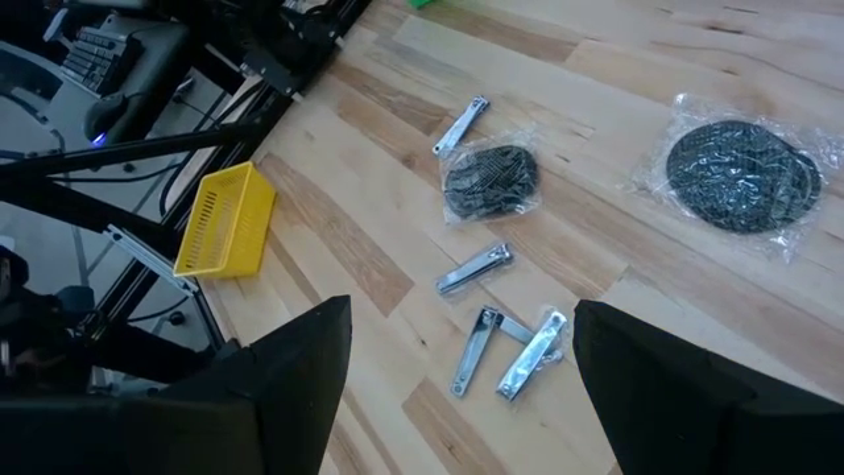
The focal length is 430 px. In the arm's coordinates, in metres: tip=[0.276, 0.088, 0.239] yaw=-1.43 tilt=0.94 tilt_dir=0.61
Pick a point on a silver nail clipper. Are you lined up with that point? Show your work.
Silver nail clipper: pixel (446, 144)
Spot straight below the gripper: (624, 394)
Gap right in the image: about -0.130 m
Gap up in the image: about 0.263 m
Image right, in the arm's axes = (cos(yaw), sin(yaw)) = (cos(-1.43), sin(-1.43)) = (0.140, -0.990)
Image up, in the arm's axes = (-sin(yaw), cos(yaw)) = (0.990, 0.140)
Move = gap right * image right + gap up * image up = -0.130 * (0.140, -0.990) + 0.263 * (0.990, 0.140) = (0.242, 0.166) m
Target = tip + move = (0.276, 0.088) + (0.242, 0.166) = (0.518, 0.254) m
Distance to move = sqrt(0.242^2 + 0.166^2) = 0.293 m
Lined up (within 0.02 m)? 0.293 >= 0.02, so no
